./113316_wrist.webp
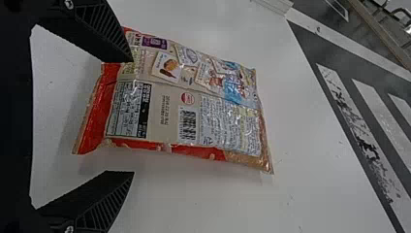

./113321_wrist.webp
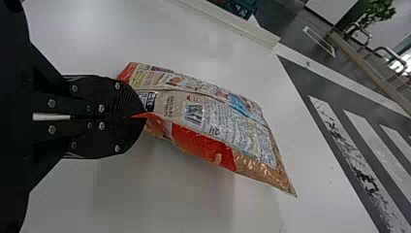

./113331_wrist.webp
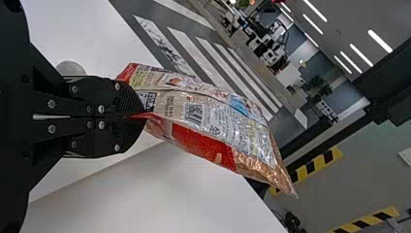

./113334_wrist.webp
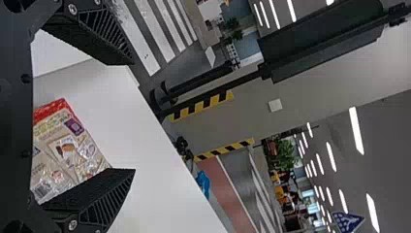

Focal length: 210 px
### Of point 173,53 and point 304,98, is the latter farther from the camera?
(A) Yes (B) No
B

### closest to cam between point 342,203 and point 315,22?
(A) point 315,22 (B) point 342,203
A

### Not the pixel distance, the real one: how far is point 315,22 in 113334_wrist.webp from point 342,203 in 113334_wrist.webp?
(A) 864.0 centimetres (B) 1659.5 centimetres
A

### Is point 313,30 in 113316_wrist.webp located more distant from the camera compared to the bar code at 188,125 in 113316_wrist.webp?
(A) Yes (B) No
A

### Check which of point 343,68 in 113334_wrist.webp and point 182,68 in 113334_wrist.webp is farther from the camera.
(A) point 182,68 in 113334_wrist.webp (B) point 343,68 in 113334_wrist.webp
A

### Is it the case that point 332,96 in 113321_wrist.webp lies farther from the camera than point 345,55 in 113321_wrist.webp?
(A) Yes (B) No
B

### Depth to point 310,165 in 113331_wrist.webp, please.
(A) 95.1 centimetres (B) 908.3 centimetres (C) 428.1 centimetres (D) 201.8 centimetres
D

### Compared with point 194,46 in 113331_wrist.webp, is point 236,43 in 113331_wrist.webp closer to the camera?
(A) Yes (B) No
B

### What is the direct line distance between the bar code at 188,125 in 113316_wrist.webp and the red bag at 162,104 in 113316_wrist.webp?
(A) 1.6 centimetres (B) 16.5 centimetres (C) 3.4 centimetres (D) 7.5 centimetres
C

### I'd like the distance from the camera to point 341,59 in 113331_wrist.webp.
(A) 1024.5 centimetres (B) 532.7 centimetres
A

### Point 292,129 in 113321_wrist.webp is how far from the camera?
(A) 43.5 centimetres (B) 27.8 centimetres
A

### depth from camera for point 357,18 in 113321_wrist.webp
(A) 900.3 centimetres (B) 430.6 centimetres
A

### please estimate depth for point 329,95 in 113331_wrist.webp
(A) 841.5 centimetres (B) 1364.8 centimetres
B

